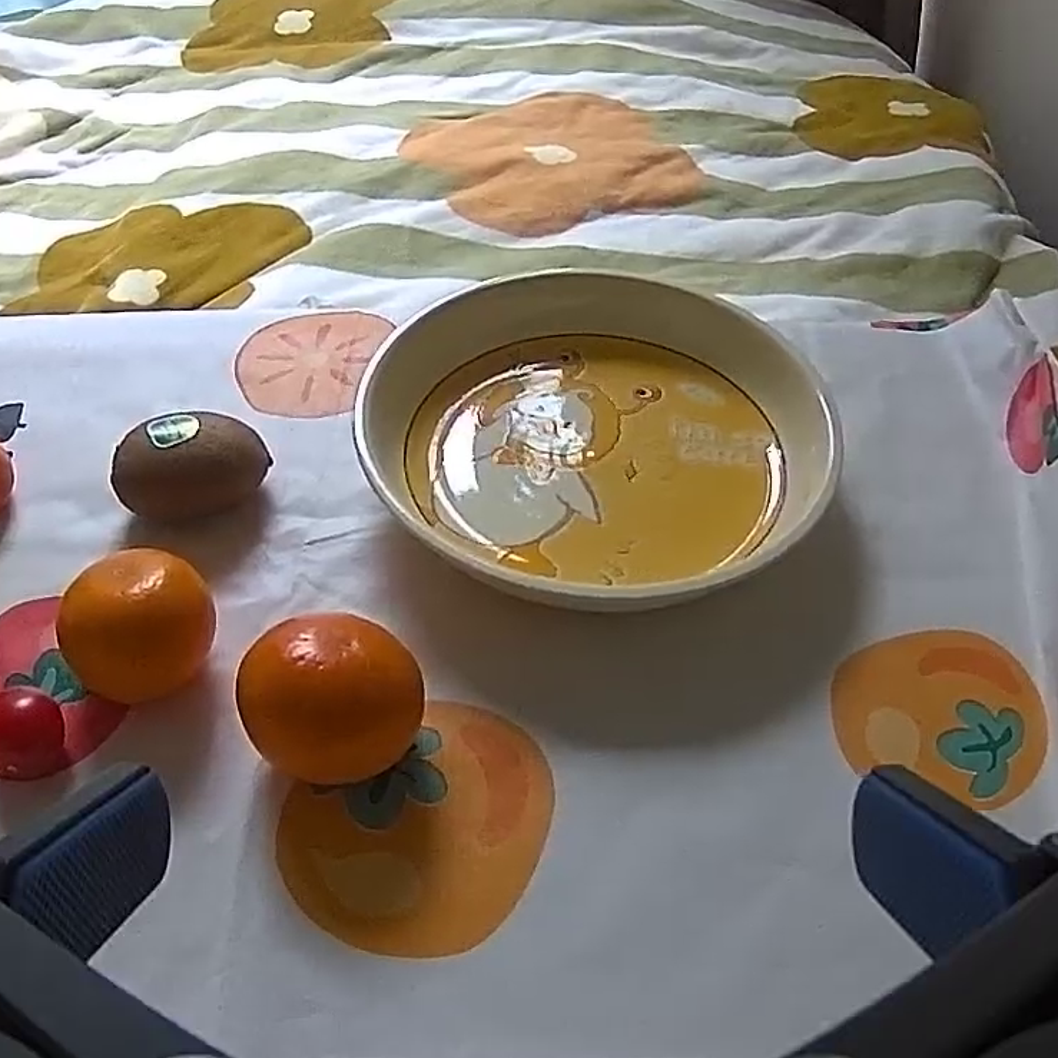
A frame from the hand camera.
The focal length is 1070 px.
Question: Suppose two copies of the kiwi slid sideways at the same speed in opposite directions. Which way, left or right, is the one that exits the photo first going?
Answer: left

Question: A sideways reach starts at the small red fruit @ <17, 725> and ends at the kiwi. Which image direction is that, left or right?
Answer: right

